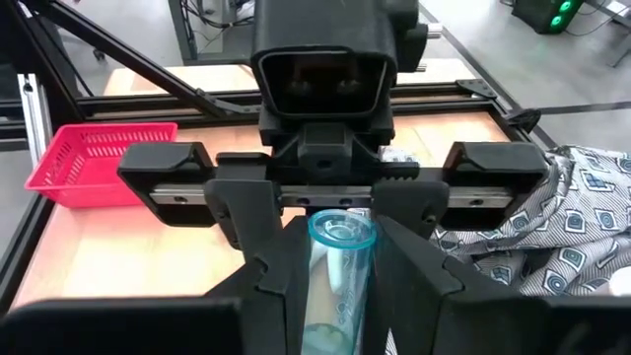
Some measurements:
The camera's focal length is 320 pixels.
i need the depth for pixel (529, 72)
About 2.359 meters.
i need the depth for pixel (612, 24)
About 2.987 meters.
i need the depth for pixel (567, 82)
About 2.297 meters.
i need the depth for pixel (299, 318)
About 0.075 meters.
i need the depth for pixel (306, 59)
About 0.106 meters.
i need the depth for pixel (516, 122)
About 0.565 meters.
